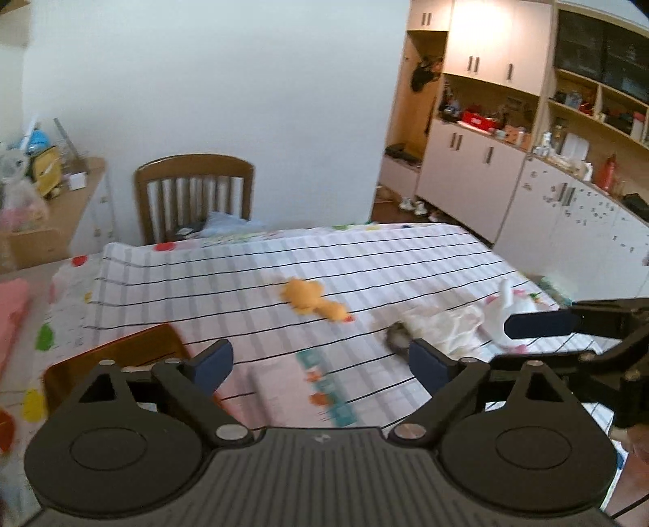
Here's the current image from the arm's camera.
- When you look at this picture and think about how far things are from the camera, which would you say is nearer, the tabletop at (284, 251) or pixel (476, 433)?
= pixel (476, 433)
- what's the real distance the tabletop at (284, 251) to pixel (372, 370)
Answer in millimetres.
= 302
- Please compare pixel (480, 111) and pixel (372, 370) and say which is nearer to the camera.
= pixel (372, 370)
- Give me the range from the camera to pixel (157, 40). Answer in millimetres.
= 720
